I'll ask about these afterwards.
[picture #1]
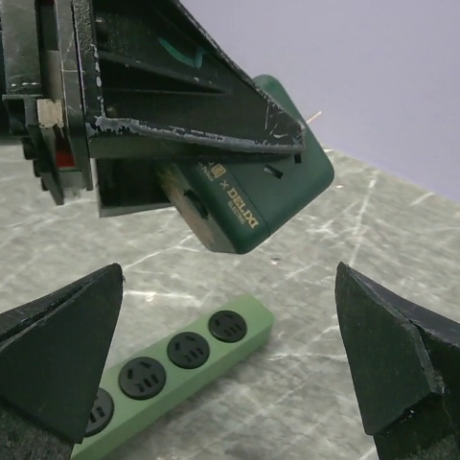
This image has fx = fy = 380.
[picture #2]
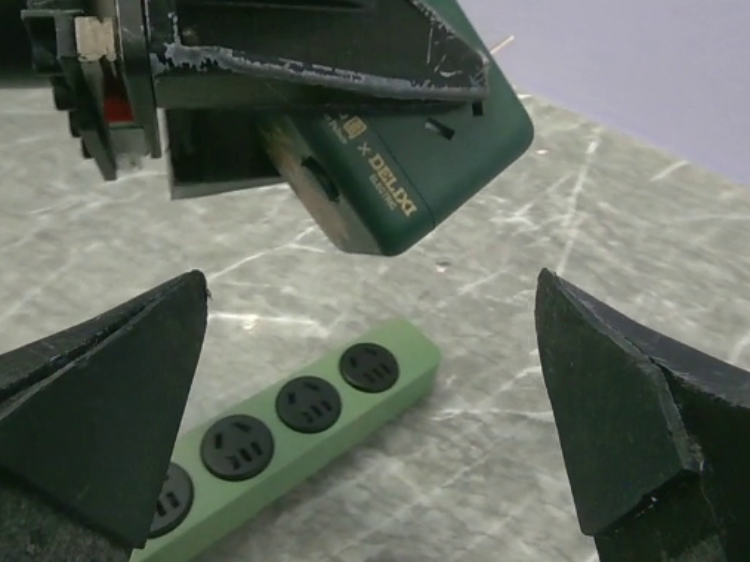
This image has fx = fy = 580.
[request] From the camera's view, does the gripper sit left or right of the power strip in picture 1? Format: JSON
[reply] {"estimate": "right"}
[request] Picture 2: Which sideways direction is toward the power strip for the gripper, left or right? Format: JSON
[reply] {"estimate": "left"}
